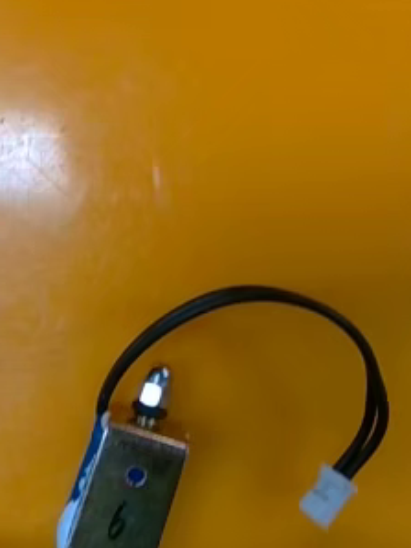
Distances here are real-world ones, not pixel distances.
How far from point (318, 151) is point (191, 109)? -> About 0.9 inches apart.
Camera-to-point (211, 220) range? -> It's 4.9 inches away.
What's the camera depth reading for point (144, 57)? -> The camera is 4.8 inches from point (144, 57).
Find the distance between point (144, 57) and point (211, 220). -> Just about 1.2 inches.
Tell me the distance between point (107, 57) and point (112, 352). -> Around 2.0 inches, point to point.
